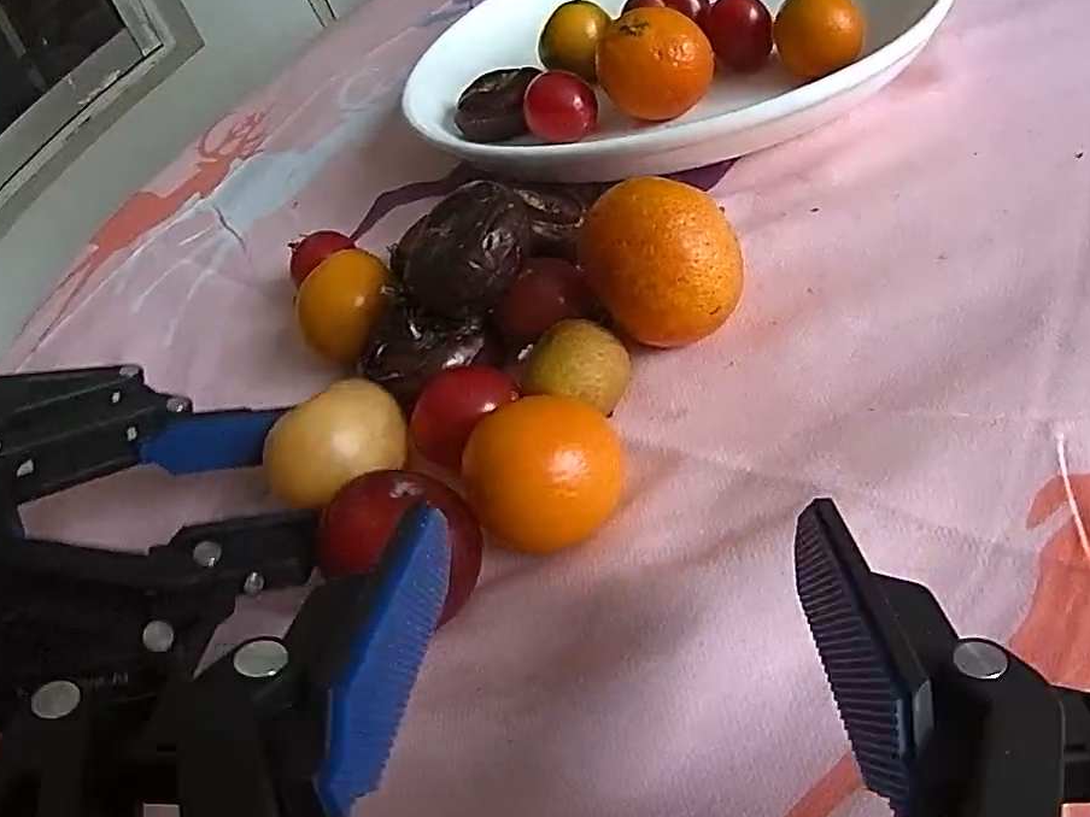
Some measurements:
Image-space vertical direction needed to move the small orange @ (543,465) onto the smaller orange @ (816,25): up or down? Up.
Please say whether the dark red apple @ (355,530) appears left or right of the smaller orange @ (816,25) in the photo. Left.
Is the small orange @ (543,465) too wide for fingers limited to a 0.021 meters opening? Yes.
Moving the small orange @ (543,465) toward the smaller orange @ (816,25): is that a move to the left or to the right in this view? Right.
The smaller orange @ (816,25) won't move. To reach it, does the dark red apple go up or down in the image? Up.
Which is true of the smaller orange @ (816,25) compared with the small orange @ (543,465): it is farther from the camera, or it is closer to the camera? Farther.
